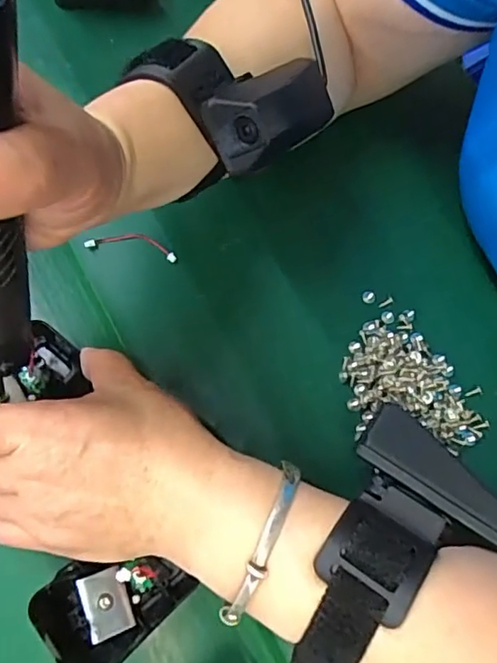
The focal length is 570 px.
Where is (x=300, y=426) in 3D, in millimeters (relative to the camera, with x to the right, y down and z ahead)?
(28, 50, 310)

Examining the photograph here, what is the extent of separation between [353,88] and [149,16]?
0.528 feet

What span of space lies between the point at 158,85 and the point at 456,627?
0.233 m

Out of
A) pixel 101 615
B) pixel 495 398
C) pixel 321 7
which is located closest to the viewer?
pixel 101 615

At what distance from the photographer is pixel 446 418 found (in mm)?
313

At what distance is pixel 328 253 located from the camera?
1.133ft

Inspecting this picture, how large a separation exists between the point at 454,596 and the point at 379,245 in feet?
0.661

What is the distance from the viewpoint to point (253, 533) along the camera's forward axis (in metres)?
0.220

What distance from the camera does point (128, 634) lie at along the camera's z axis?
0.863ft

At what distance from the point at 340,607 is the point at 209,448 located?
0.076 metres

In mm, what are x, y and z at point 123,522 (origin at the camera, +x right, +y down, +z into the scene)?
(-51, 77, 236)

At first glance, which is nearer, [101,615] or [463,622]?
[463,622]

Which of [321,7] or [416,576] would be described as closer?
[416,576]

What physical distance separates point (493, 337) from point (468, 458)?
0.228 ft

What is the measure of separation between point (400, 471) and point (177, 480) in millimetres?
91

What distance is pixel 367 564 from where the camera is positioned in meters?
0.209

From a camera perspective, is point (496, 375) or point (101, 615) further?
point (496, 375)

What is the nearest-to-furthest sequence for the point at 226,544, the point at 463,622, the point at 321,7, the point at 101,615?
the point at 463,622, the point at 226,544, the point at 101,615, the point at 321,7

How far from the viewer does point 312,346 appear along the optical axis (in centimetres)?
32.6

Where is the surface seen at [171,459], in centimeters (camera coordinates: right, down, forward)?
(-3.1, 5.1, 23.3)

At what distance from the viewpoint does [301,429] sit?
12.19 inches

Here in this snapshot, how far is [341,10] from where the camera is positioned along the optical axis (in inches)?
11.47

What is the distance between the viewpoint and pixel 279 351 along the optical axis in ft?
1.059
